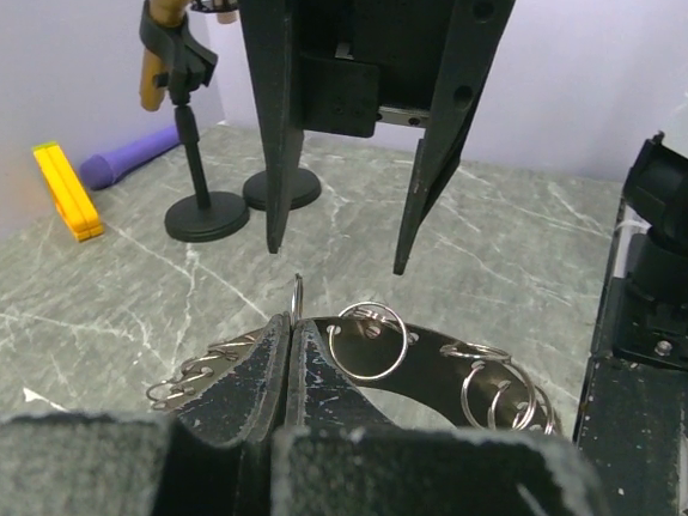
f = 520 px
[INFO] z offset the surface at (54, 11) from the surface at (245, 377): 57 cm.
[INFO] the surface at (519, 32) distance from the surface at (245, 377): 72 cm.
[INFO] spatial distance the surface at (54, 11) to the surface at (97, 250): 33 cm.
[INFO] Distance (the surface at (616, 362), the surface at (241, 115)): 78 cm.
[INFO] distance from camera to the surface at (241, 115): 99 cm.
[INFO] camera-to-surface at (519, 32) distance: 69 cm.
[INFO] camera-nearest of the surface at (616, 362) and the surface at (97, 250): The surface at (616, 362).
